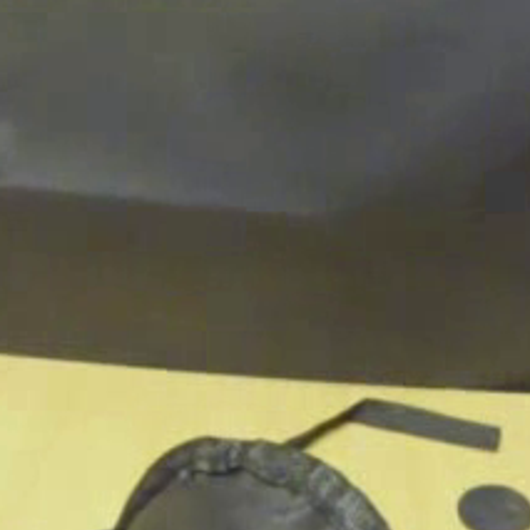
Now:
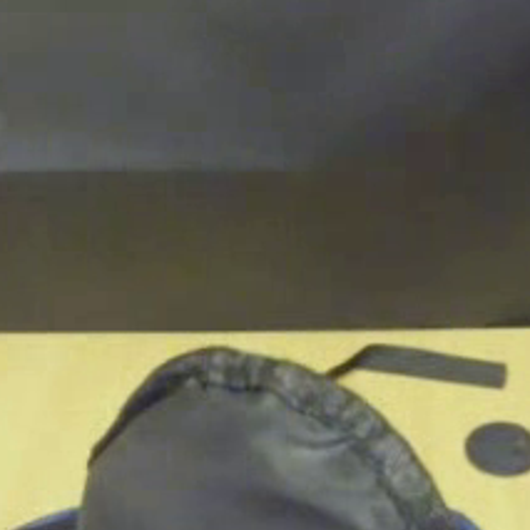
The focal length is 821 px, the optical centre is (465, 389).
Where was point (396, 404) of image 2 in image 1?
[388, 465]
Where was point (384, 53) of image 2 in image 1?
[415, 105]
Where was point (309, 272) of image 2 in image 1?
[311, 320]
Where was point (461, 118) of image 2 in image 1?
[483, 176]
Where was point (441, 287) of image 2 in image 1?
[443, 346]
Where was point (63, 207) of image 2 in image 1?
[67, 231]
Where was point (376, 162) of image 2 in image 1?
[393, 215]
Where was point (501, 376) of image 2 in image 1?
[495, 440]
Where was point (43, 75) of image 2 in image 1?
[64, 93]
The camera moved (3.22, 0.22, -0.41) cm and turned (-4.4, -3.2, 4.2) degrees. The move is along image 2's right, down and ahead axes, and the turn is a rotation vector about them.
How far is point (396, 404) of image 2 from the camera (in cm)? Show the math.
In image 1: (388, 465)
Lens distortion: too large to triangulate
Depth ~ 63.9 cm
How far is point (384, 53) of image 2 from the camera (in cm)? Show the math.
In image 1: (415, 105)
Lens distortion: too large to triangulate
Depth ~ 50.0 cm
